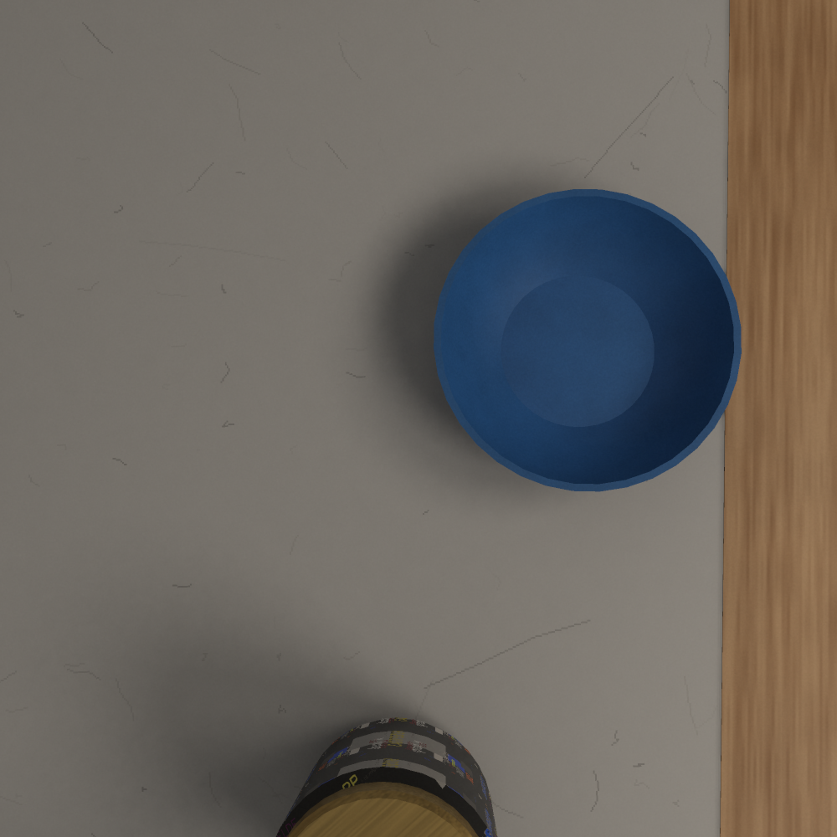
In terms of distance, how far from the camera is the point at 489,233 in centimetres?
43.6

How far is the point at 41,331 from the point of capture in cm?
47.1

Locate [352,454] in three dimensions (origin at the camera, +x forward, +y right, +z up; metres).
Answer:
(0.462, -0.029, -0.016)

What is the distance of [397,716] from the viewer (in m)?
0.450

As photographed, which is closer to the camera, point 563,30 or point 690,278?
point 690,278

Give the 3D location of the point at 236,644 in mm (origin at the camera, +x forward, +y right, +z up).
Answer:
(455, -78, -97)

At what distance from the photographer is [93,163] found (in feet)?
1.571

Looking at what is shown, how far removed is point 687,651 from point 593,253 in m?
0.175

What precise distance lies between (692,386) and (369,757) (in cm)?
20.0

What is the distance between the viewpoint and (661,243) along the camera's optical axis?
0.444 meters

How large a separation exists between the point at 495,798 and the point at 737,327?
219mm

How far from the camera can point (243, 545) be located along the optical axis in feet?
1.506

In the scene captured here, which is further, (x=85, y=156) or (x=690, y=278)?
(x=85, y=156)

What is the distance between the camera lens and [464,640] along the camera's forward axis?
0.453 meters

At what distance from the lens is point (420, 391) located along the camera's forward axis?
0.464 m

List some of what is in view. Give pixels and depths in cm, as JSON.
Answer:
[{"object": "bowl", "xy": [587, 340], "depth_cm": 46.1}]

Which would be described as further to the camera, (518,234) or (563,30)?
(563,30)

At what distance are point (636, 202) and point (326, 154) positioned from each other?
0.140 m
